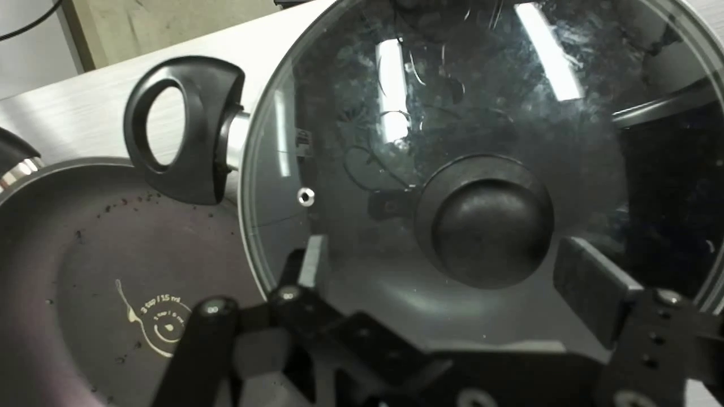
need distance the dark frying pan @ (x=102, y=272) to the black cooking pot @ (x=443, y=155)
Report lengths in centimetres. roughly 34.8 centimetres
